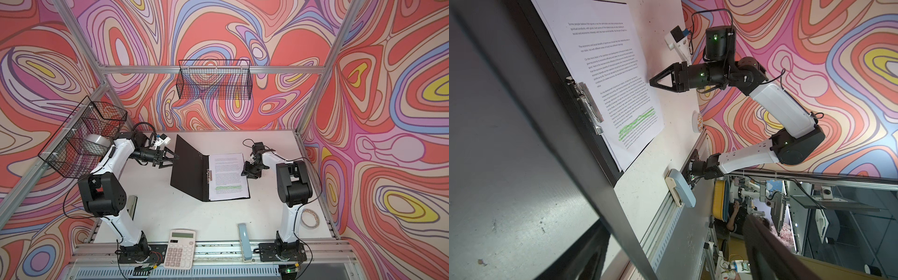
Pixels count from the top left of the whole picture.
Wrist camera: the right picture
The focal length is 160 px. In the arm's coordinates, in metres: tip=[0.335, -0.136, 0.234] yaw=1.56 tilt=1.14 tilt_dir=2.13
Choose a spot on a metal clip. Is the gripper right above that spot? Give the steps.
Metal clip: at (587, 106)
Going straight down, the gripper lands at: (518, 186)
Gap right in the picture ~ 0.087 m
Gap up in the picture ~ 0.111 m
Picture right, in the arm's axes = (cos(yaw), sin(yaw)) = (cos(1.56), sin(1.56)) = (0.011, 1.000)
Picture up, in the arm's axes = (-sin(yaw), cos(yaw)) = (-1.000, 0.011)
Move = gap right * picture right + gap up * picture up = 0.087 * (0.011, 1.000) + 0.111 * (-1.000, 0.011) = (-0.110, 0.088) m
Goal = tip + move = (0.335, -0.136) + (-0.110, 0.088) = (0.225, -0.048) m
Distance to move = sqrt((-0.110)**2 + 0.088**2) = 0.141 m
Lined up (within 0.02 m)? 0.141 >= 0.02, so no
